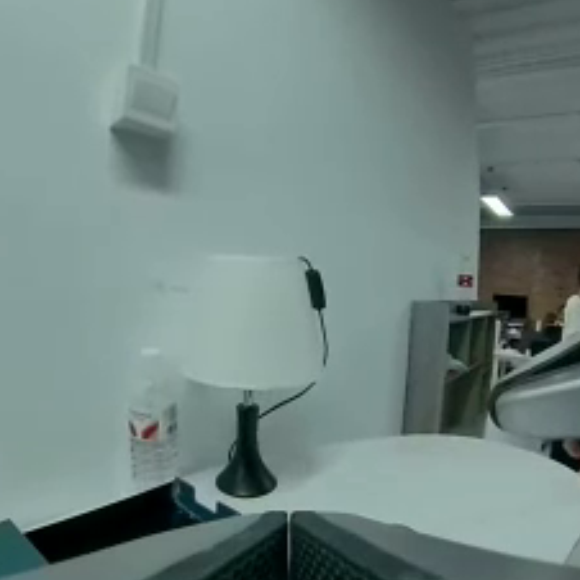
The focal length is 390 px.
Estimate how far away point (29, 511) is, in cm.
43.3
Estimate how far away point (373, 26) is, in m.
0.97
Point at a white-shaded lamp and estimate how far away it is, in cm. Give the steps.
Location: (252, 327)
Edges: (185, 373), (315, 379)
Size in pixels = sqrt((315 - 185)**2 + (379 - 373)**2) = 130 px
True size ~ 17.5 cm
Distance = focal length * true size / size in pixels = 390 * 17.5 / 130 = 52.5 cm
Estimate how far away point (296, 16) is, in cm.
72.7
